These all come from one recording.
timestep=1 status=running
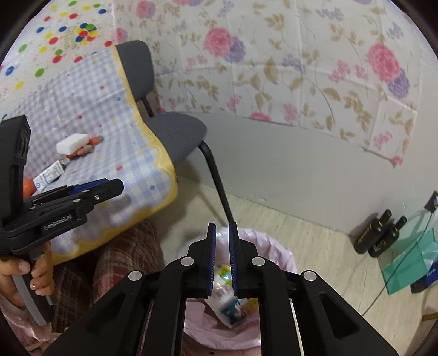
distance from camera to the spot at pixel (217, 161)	771 millimeters
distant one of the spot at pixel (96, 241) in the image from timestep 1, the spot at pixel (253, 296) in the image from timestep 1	the spot at pixel (96, 241) in the image from timestep 1
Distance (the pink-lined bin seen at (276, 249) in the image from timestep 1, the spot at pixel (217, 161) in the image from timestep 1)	523 millimeters
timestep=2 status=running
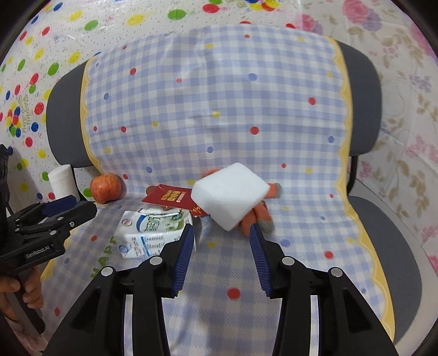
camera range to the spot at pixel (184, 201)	262 millimeters
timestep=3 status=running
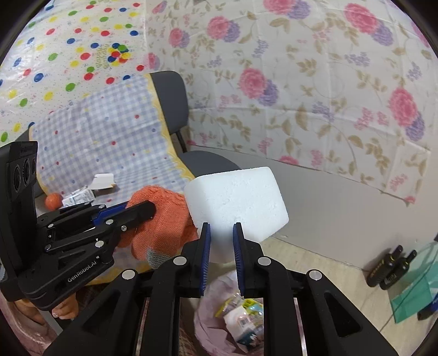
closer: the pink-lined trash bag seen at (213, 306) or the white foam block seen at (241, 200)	the white foam block
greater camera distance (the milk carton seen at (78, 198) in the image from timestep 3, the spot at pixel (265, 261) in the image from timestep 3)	the milk carton seen at (78, 198) in the image from timestep 3
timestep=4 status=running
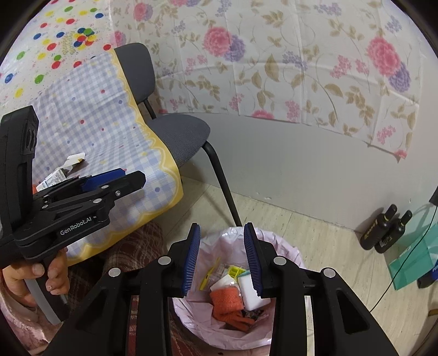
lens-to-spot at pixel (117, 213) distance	269 millimeters
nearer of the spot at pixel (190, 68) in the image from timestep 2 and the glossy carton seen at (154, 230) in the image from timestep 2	the glossy carton seen at (154, 230) in the image from timestep 2
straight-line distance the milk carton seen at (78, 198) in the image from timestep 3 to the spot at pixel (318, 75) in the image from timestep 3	773 millimeters
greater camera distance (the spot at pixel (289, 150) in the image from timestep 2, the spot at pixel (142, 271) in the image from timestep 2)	the spot at pixel (289, 150) in the image from timestep 2
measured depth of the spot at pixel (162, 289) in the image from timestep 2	63 millimeters
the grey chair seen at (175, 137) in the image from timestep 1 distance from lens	344 millimeters
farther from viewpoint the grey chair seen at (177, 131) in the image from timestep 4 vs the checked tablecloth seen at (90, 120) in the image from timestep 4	the checked tablecloth
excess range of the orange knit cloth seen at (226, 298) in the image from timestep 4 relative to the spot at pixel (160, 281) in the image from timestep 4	304 millimeters
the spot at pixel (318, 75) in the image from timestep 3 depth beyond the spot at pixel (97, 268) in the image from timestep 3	269 millimeters
